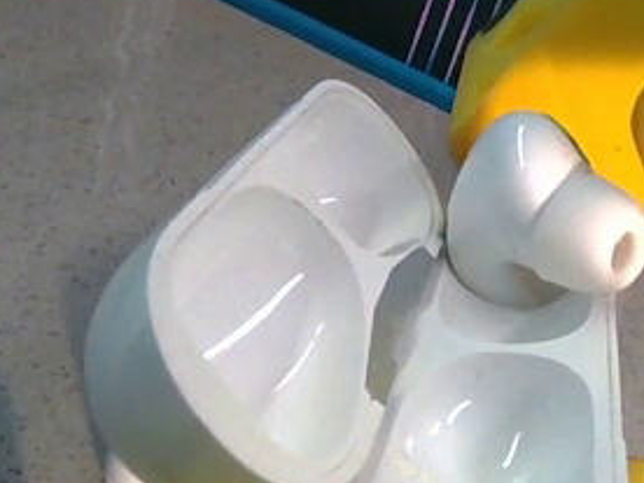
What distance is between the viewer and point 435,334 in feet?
0.273

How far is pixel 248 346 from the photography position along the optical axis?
0.066 meters

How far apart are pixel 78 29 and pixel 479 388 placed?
583mm

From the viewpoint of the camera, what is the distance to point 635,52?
0.427 ft

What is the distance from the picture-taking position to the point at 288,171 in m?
0.085

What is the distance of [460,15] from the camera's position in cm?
71.3

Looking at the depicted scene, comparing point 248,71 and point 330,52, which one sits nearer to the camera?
point 248,71

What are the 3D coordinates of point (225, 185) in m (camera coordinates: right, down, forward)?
(-0.008, -0.005, 0.075)

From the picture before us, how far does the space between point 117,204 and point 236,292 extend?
395mm

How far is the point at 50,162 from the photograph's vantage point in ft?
1.542

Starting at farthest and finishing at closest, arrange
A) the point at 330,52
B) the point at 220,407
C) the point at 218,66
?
the point at 330,52, the point at 218,66, the point at 220,407

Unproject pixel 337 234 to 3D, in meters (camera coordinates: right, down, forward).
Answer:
(0.002, -0.001, 0.085)

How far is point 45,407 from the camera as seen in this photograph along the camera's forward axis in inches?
13.29

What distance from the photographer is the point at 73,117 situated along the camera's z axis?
0.515m

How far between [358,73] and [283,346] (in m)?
0.629

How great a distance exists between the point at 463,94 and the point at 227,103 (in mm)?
460

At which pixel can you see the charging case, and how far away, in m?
[267,330], 0.069 m

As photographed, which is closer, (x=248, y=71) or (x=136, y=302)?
(x=136, y=302)
